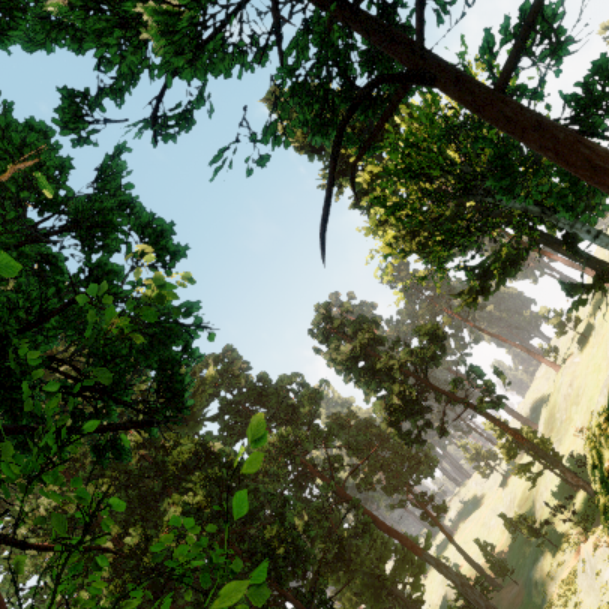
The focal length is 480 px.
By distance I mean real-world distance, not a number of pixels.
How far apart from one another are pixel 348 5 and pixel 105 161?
6.85 m

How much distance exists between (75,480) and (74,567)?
4.79 ft

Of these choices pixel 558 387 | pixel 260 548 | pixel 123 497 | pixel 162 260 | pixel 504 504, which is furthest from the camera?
pixel 504 504

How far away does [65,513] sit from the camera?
89.5 ft

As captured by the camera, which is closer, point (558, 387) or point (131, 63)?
point (131, 63)

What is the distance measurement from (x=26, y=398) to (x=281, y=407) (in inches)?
1638

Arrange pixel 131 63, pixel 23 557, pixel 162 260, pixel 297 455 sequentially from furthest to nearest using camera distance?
1. pixel 297 455
2. pixel 162 260
3. pixel 131 63
4. pixel 23 557

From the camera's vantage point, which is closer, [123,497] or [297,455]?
[123,497]

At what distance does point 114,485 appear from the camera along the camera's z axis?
3022 cm

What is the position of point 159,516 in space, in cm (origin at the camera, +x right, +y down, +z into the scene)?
(-978, 1479, 3352)

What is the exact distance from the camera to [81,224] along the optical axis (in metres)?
12.4

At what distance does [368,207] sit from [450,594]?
55338 mm

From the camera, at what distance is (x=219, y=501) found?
26.5 m

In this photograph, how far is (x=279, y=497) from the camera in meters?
39.7

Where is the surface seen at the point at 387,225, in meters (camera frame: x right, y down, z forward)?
(5.41, -4.83, 30.21)

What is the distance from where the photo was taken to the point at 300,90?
12.3 metres

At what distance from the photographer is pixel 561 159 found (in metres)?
7.93

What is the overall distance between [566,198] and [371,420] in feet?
146

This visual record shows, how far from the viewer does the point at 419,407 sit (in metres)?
32.4

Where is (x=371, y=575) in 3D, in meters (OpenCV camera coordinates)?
(5.83, 23.27, 39.10)

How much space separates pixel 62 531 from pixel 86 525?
0.24 meters

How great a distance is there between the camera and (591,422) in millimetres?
14153

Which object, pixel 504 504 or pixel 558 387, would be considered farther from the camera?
pixel 504 504
